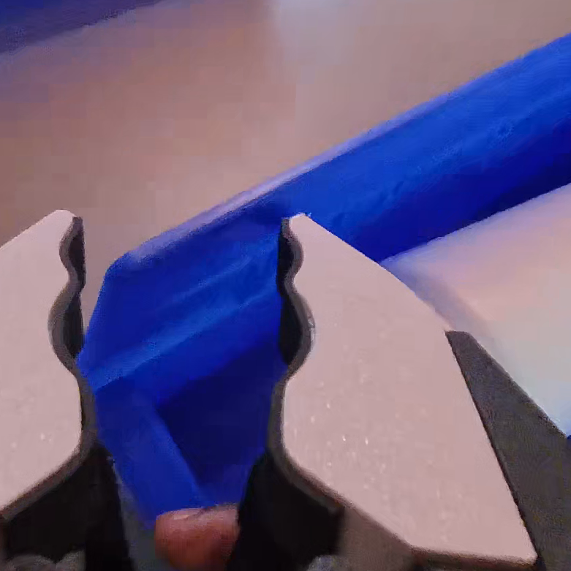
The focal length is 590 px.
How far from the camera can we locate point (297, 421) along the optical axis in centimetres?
8.0

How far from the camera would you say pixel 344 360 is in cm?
9.1

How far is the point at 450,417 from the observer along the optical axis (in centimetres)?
8.5

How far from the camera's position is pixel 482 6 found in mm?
345

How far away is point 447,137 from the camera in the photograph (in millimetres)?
182

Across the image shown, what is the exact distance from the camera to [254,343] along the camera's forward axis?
22.3cm

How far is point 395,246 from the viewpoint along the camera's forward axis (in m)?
0.241
